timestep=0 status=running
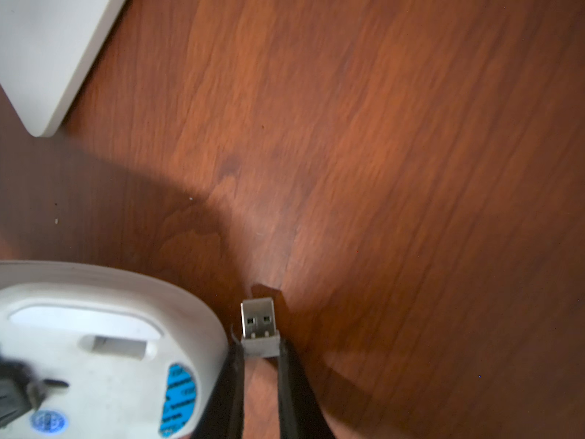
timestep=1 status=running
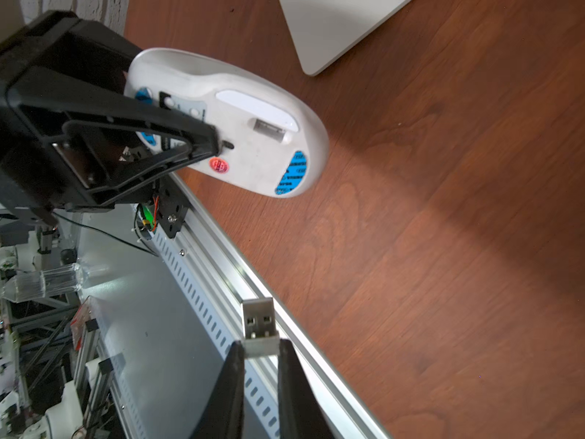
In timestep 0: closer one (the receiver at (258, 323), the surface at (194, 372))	The surface at (194, 372).
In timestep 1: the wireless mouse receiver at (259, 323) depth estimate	3.7 inches.
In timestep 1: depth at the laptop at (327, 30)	8.3 inches.
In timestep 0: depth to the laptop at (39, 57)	4.2 inches.
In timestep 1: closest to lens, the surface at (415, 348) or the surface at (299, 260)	The surface at (415, 348).
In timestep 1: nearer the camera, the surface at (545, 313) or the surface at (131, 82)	The surface at (131, 82).
